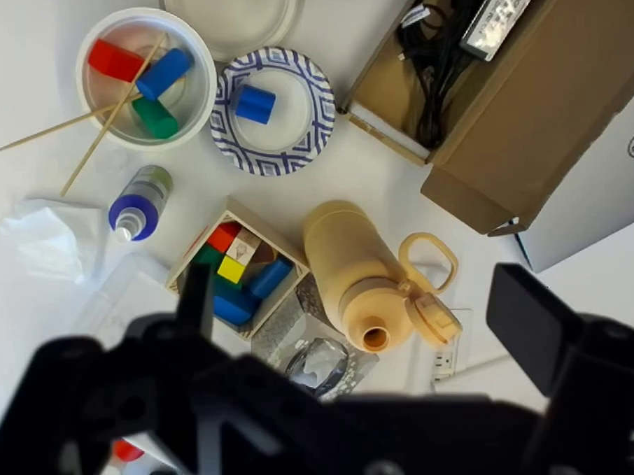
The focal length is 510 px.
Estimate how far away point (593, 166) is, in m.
0.674
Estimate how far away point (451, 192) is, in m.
0.648
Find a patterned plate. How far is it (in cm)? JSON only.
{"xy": [260, 161], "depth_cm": 62.8}
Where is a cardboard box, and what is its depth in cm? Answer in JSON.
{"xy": [537, 99], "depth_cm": 59.7}
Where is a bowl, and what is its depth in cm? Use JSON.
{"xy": [129, 29], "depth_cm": 56.4}
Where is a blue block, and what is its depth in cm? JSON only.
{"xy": [170, 68], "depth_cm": 56.9}
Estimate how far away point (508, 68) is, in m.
0.592
